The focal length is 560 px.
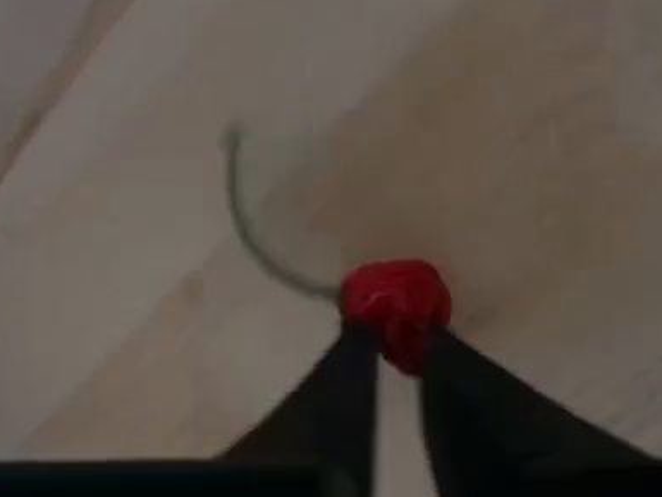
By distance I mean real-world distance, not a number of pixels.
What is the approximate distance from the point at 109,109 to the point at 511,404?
0.103 metres

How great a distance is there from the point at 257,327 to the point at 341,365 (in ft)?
0.170

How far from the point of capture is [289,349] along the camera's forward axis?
0.431 feet

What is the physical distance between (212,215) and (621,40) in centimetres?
8.8

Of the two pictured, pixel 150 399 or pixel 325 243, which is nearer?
pixel 325 243

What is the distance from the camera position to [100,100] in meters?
0.123

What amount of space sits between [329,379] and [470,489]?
0.024 meters

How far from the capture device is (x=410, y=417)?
0.130 metres

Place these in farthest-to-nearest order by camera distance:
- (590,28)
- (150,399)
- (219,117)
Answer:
(150,399), (219,117), (590,28)

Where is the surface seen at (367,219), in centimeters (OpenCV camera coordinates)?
(0.8, -0.6, 11.8)

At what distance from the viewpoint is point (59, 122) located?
127 mm

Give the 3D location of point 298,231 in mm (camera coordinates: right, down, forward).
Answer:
(-7, -4, 122)

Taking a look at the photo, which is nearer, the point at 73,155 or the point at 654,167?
the point at 654,167

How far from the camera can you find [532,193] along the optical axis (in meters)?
0.109

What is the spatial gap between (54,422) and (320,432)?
12.2 centimetres

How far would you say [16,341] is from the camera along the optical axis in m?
0.149

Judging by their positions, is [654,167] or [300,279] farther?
[300,279]

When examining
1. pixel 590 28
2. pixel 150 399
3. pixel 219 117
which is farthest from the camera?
pixel 150 399

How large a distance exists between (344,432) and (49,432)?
12.6 centimetres

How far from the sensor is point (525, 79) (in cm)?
10.3

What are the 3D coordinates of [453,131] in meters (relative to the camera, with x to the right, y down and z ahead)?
(0.024, -0.023, 0.109)

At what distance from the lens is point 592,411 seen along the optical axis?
120 mm

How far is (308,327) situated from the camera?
0.129 metres
